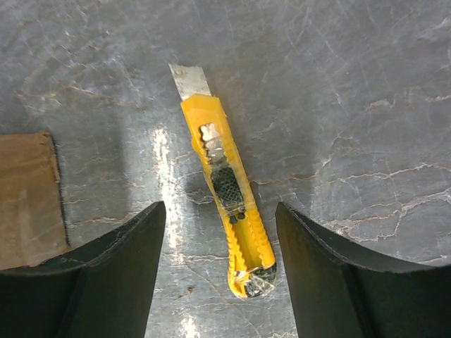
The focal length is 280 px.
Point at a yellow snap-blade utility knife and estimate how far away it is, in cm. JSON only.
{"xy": [251, 277], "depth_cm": 16.9}
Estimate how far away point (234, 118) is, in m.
0.163
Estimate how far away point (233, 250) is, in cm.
16.9
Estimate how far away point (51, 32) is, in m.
0.167
